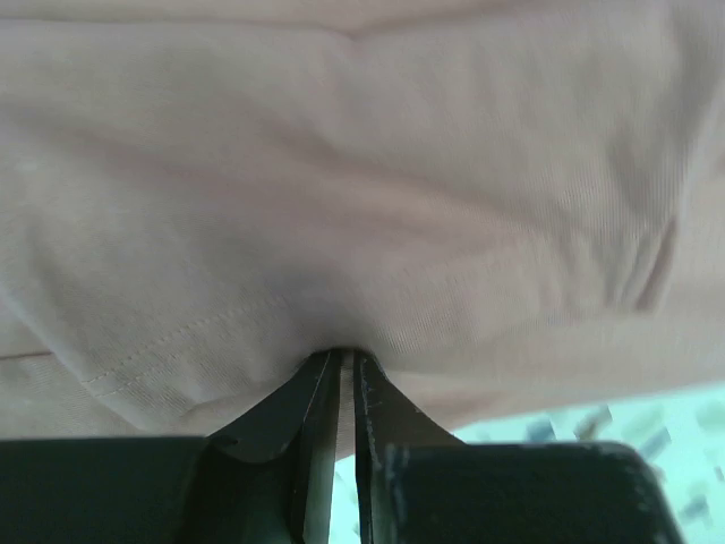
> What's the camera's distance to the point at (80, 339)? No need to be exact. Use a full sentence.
From the viewpoint of this photo, the point at (80, 339) is 14 centimeters away.
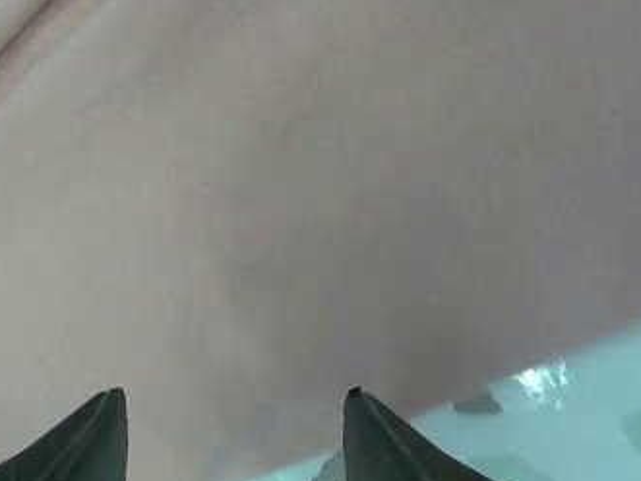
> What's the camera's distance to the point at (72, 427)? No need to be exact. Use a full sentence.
From the viewpoint of this photo, the point at (72, 427) is 12 centimeters away.
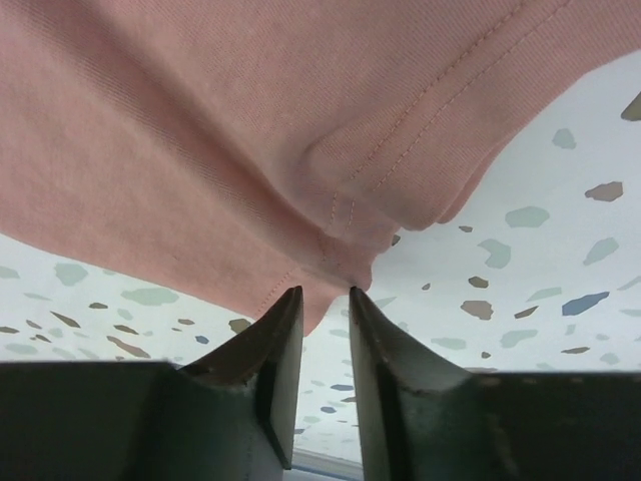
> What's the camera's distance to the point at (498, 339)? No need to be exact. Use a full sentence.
From the viewpoint of this photo, the point at (498, 339) is 20 centimeters away.
